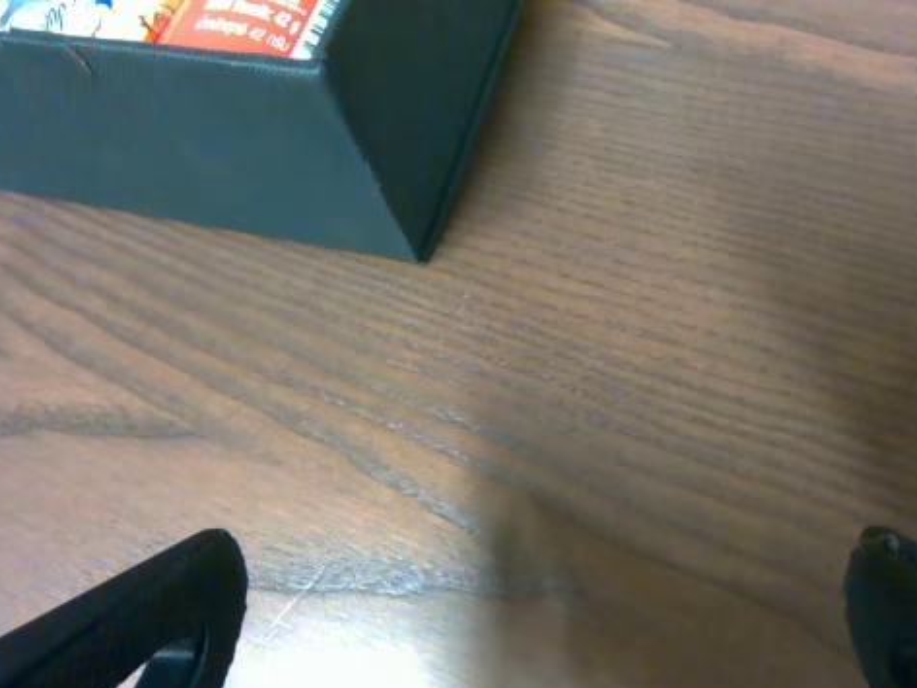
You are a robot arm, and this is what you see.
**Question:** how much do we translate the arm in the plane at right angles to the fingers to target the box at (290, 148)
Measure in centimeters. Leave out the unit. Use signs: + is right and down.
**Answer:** [-6.1, -5.1]

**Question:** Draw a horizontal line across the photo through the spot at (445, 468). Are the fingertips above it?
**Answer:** no

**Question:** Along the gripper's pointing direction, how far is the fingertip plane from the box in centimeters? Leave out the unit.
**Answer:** 8.9

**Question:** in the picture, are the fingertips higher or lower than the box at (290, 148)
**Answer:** lower

